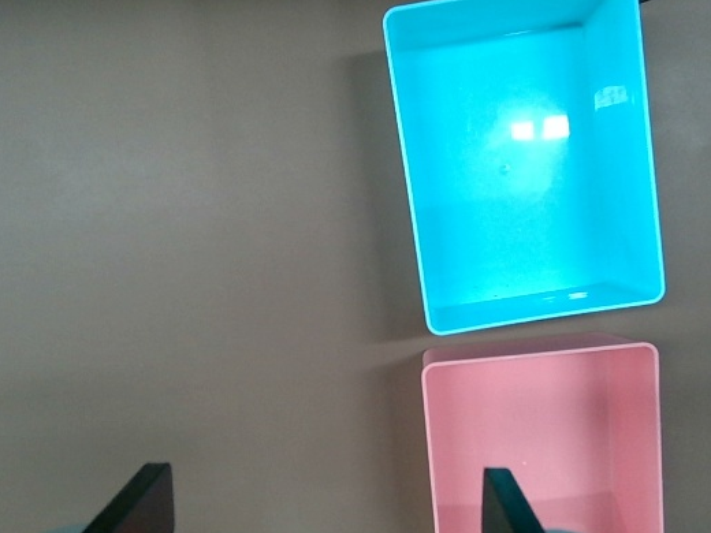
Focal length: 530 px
Tell me the distance between the camera and the spot at (428, 503). I need it in cm.
It's 64.6 centimetres away.
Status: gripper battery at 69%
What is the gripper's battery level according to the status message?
The gripper's battery level is 69%.
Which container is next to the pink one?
A bright blue container is next to the pink one.
Could you estimate how far the cyan bin at (522, 148) is from the camera, in cm?
61.2 centimetres from the camera.
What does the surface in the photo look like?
It is a plain, smooth, grey-brown surface.
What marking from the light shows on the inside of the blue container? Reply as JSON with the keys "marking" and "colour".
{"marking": "bright reflections", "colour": "white"}
Less than 25 centimetres between the lens and the spot at (445, 97)? Write 1 for yes and 0 for no.
0
how far apart the cyan bin at (522, 148) and the spot at (241, 327)
I need it in cm.
approx 39.3 centimetres
